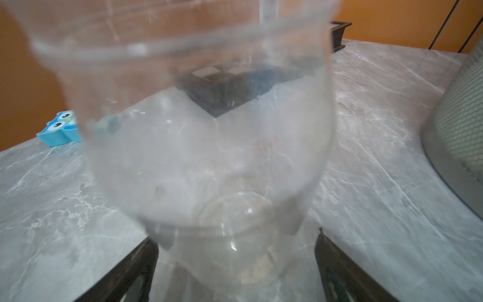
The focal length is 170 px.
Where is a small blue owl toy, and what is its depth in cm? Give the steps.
Location: (61, 132)
Edge pixels: (40, 132), (76, 125)
Span in pixels = √((76 - 40)² + (132 - 125)²) = 37 px
Real span ≈ 4.1 cm
Distance = focal length × real span / span in pixels = 170 × 4.1 / 37 = 18.8 cm
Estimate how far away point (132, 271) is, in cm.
7.3
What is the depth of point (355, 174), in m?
0.139
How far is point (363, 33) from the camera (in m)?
0.368
